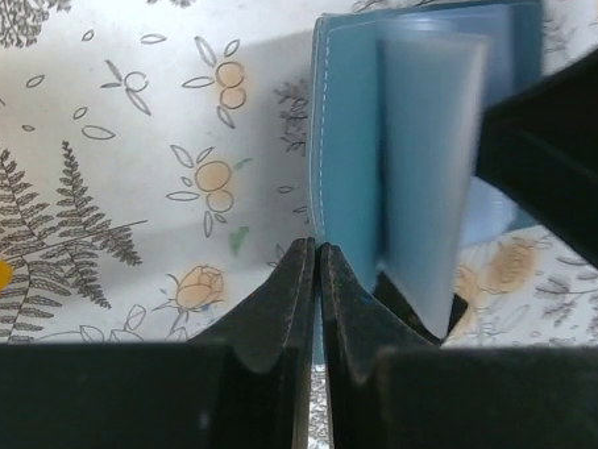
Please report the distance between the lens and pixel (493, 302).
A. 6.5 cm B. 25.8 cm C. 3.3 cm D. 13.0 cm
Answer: B.
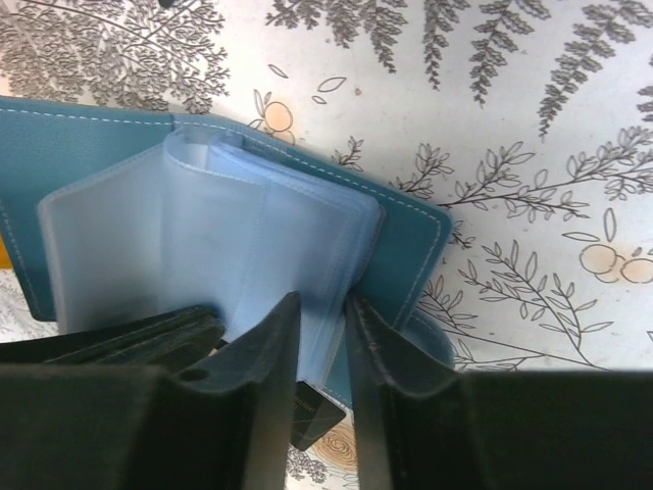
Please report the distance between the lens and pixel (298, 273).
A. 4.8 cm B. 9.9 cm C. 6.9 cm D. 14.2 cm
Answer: D.
